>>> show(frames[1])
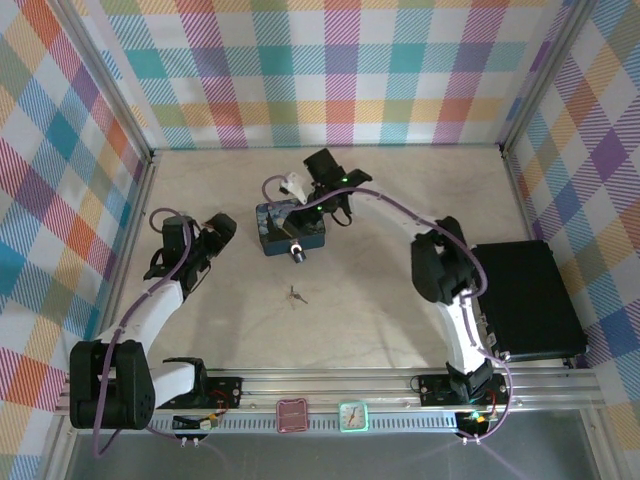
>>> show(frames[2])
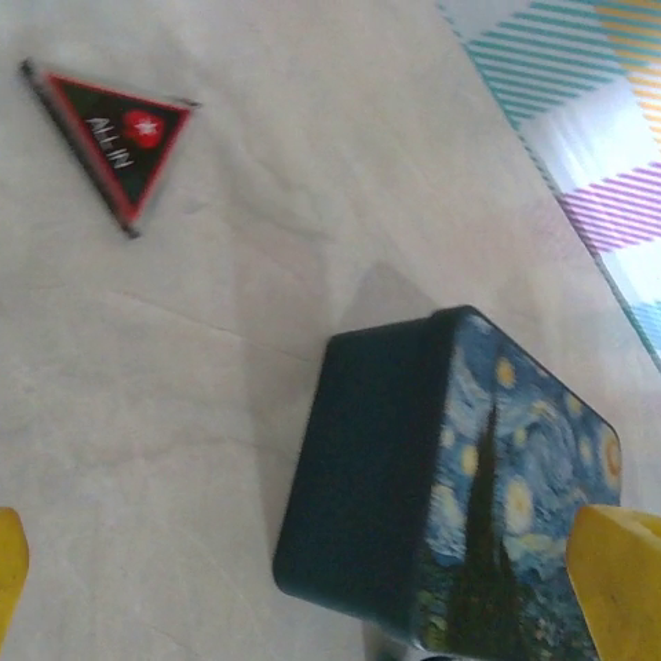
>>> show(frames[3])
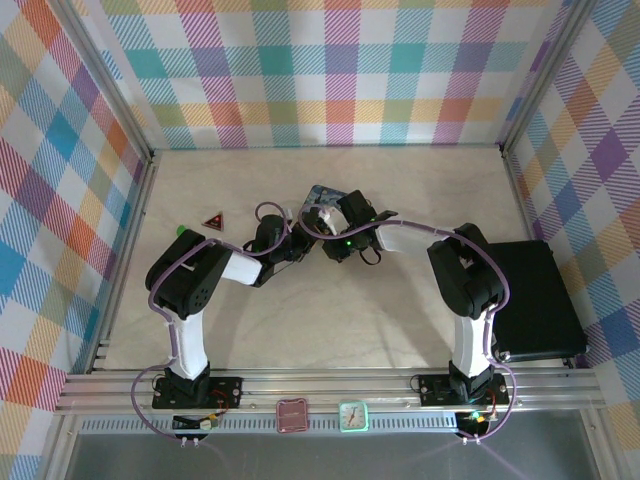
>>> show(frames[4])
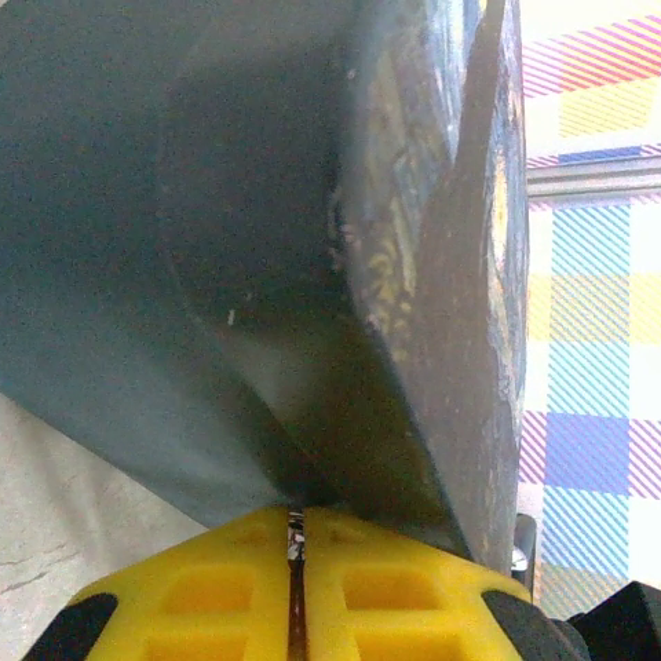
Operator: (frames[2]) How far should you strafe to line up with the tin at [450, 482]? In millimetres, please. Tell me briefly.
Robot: 57 mm right to line up with the tin at [450, 482].
